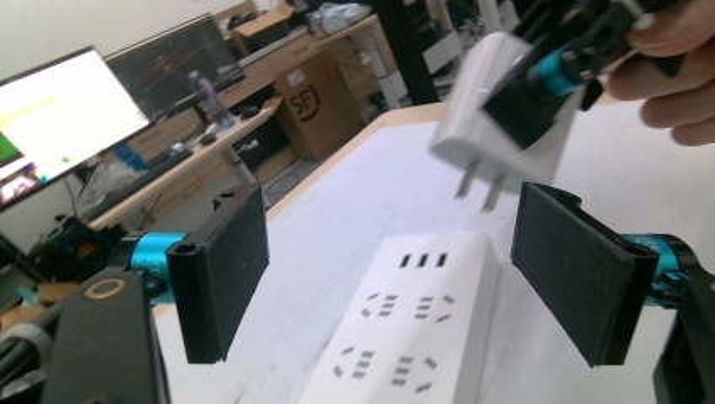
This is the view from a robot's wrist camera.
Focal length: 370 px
Question: The spot at pixel column 665, row 123: less than 270mm from camera? True or false?
Answer: true

Question: Can you tell how far the spot at pixel column 243, row 177 is from the camera? Answer in millimetres.
Answer: 1937mm

Question: I need to know which is nearer the camera, the spot at pixel column 360, row 290 or the spot at pixel column 435, row 201.
Answer: the spot at pixel column 360, row 290

Question: Tell me which of the spot at pixel column 327, row 302 and the spot at pixel column 656, row 216 sits nearer to the lens.
Answer: the spot at pixel column 656, row 216

Question: How far does the spot at pixel column 624, row 125 lie from the point of view of this shot? Answer in millimetres.
Answer: 335mm

Question: If you measured straight from the spot at pixel column 360, row 290 to the spot at pixel column 243, row 177 with a ruler, what would you get? Answer in millimetres.
Answer: 1792mm

